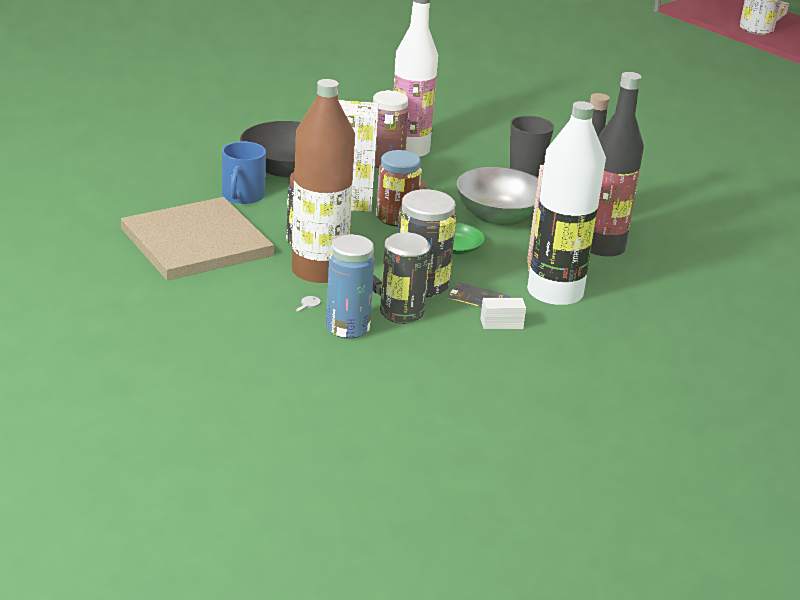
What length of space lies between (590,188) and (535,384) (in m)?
0.309

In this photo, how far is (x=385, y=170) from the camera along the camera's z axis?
2.212 m

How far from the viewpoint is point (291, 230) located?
214.7cm

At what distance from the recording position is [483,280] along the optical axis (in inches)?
83.52

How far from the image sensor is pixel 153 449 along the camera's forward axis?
5.586 feet

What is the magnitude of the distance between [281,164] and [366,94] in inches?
18.31

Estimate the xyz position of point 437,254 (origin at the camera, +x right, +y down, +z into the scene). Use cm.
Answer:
(5.6, -6.8, 202.3)

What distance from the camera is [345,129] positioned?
6.470 feet

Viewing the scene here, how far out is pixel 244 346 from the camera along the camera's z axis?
75.42 inches

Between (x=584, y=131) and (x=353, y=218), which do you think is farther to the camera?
(x=353, y=218)

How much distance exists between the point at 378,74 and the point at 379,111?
463mm

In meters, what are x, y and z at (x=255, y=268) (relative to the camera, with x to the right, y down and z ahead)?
(-0.225, -0.049, 2.104)

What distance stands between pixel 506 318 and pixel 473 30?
126.8 centimetres

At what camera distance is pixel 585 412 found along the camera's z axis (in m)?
1.836

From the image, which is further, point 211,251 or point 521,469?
point 211,251

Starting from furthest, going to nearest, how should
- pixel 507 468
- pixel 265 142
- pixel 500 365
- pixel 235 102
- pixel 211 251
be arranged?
pixel 235 102 > pixel 265 142 > pixel 211 251 > pixel 500 365 > pixel 507 468

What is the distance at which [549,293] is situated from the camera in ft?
6.783
